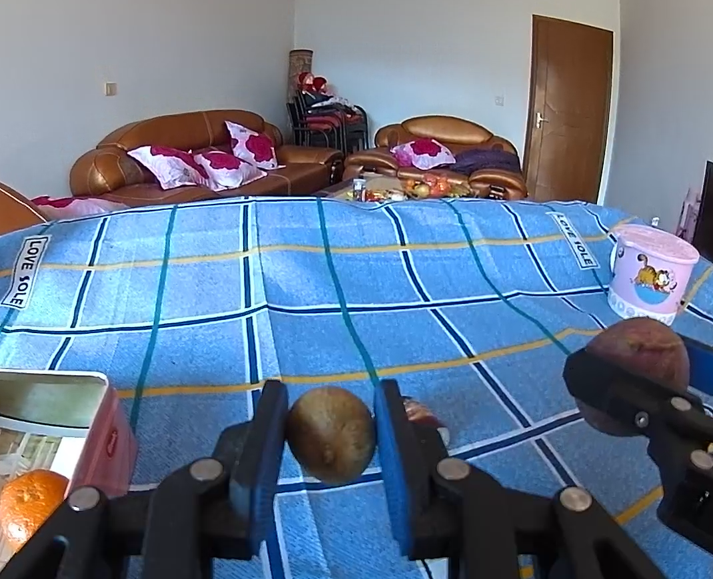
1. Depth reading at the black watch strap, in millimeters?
Can't see any black watch strap.
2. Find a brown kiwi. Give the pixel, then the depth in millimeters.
x=332, y=442, 106 mm
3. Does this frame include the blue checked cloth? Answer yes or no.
Yes.
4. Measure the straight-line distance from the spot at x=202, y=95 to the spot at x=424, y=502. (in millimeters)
Approximately 3532 mm.
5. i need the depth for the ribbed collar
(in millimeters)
Ribbed collar not found.
